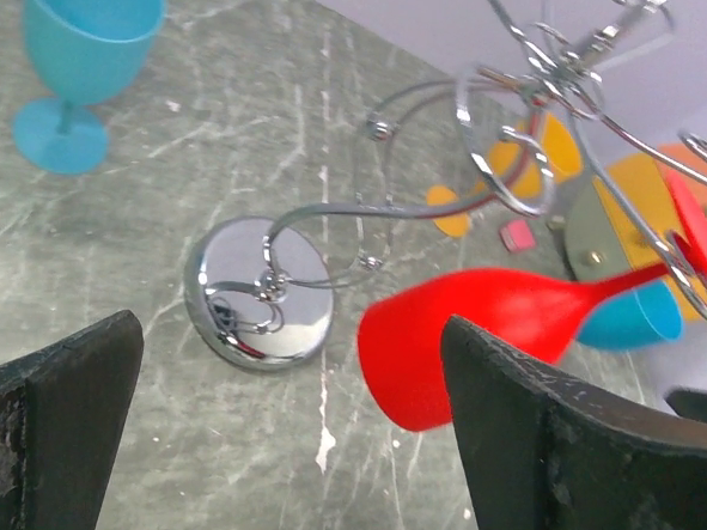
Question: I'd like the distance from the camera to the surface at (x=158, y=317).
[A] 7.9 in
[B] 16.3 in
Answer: [B] 16.3 in

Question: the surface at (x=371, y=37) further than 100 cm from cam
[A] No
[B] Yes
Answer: [A] No

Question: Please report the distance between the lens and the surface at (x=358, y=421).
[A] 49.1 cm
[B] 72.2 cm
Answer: [A] 49.1 cm

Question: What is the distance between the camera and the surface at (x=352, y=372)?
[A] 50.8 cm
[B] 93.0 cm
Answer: [A] 50.8 cm

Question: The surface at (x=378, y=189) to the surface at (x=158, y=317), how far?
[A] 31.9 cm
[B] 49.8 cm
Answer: [A] 31.9 cm

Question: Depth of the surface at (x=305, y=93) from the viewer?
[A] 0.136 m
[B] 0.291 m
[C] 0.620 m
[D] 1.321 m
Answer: [C] 0.620 m

